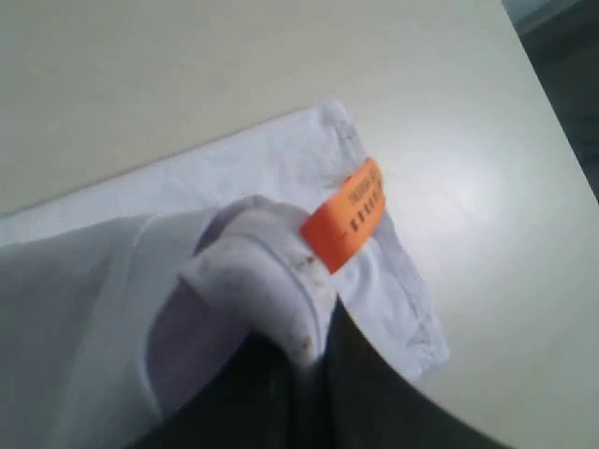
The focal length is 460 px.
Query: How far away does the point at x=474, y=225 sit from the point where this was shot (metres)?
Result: 0.504 metres
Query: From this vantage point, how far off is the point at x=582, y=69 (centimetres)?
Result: 97.7 centimetres
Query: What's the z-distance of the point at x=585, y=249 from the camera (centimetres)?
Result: 62.3 centimetres
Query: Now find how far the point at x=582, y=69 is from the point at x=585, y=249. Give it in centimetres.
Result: 53.7 centimetres
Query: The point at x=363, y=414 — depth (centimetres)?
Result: 6.6 centimetres
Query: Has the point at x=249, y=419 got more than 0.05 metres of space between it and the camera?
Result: Yep
